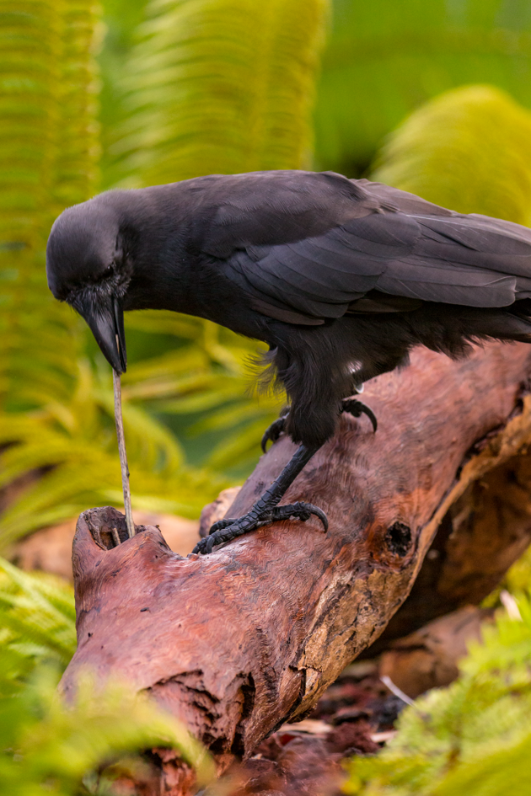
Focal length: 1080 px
Q: distance camera the slender twig tool seen at 122,452
Use cm.
A: 60
